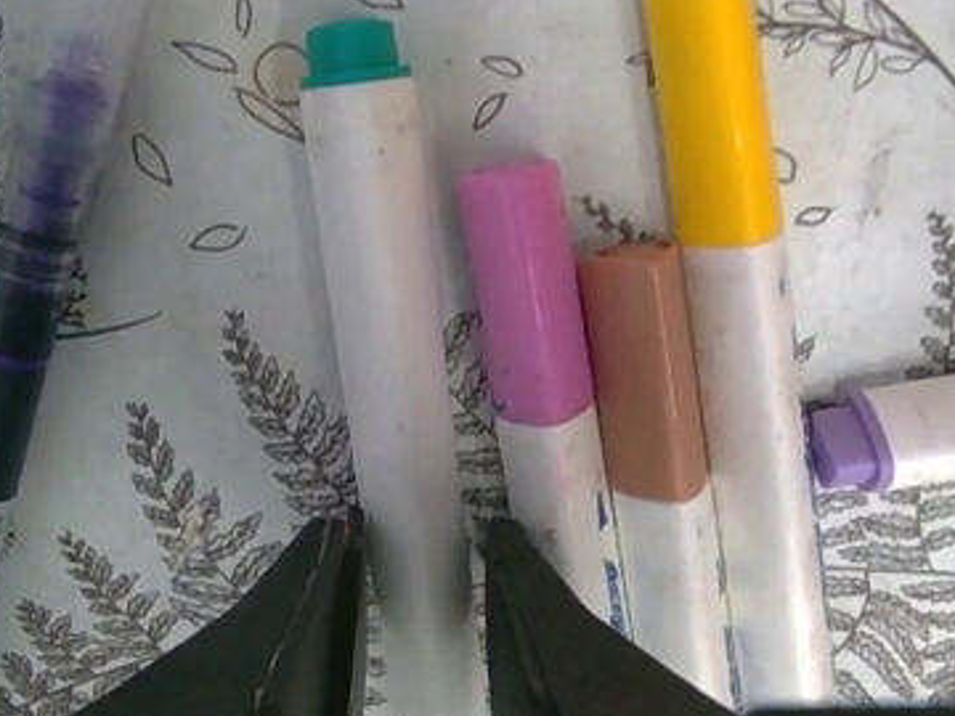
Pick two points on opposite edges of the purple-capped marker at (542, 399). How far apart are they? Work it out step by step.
Actual size: about 1.2 cm
Opposite edges: (498, 407), (592, 392)
Apparent size = sqrt((592 - 498)^2 + (407 - 392)^2) = 95 px
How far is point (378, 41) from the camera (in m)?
0.130
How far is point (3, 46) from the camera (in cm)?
13.4
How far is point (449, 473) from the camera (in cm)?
14.3
